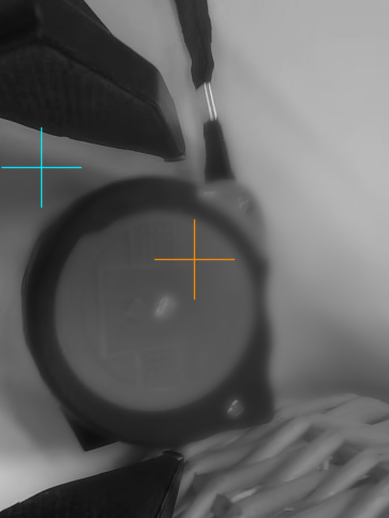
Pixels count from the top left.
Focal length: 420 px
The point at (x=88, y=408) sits 86 millimetres from the camera.
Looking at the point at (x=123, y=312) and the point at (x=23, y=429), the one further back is the point at (x=23, y=429).
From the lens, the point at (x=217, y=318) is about 88 millimetres away.
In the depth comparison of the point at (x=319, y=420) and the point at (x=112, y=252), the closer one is the point at (x=112, y=252).
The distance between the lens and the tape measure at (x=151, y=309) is 83 millimetres.
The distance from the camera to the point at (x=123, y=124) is 81 millimetres.
